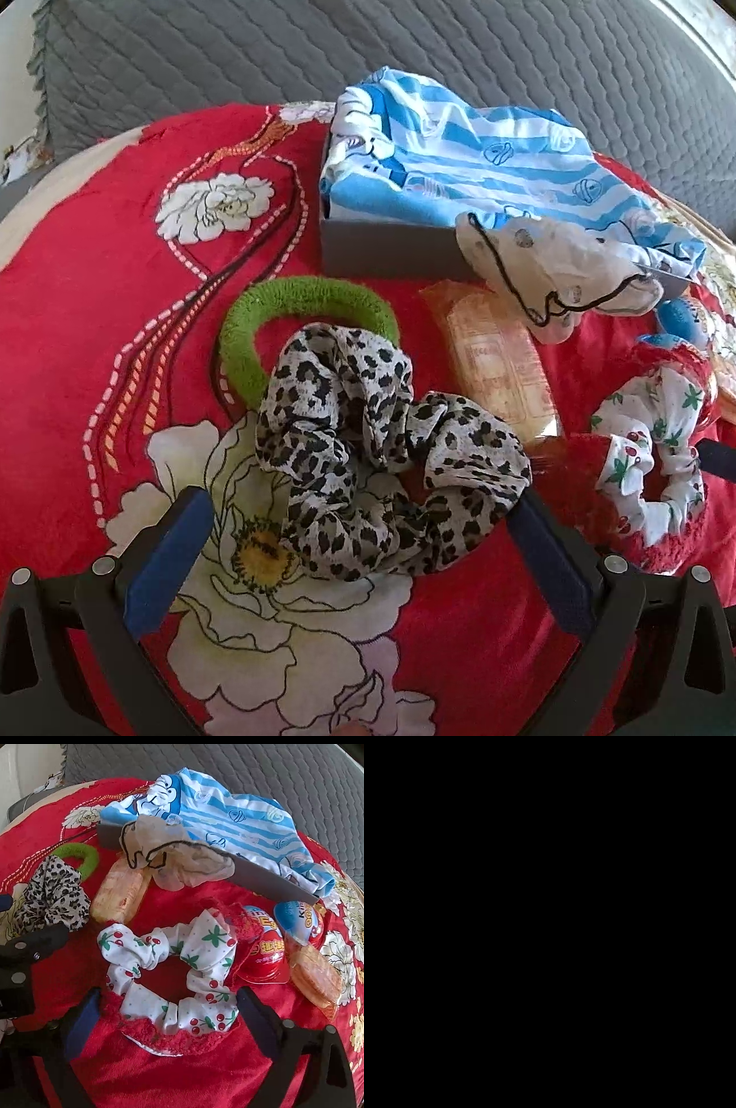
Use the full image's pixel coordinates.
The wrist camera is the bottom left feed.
**Question:** Measure the white cherry-print scrunchie at column 167, row 965 to the red fuzzy scrunchie at column 187, row 1043, straight line. (Unit: metres) Answer in JSON.
**Answer:** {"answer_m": 0.061}

**Question:** Which of the point at column 273, row 884 and the red fuzzy scrunchie at column 187, row 1043 is at the greater distance from the camera? Answer in JSON.
**Answer:** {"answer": "point at column 273, row 884"}

**Question:** How far back from the lens is the point at column 311, row 942, in metres? Answer in JSON.
**Answer:** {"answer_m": 0.133}

**Question:** How far back from the point at column 87, row 972 is the point at column 139, row 892 along the optical axis, in metres? Answer in JSON.
**Answer:** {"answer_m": 0.027}

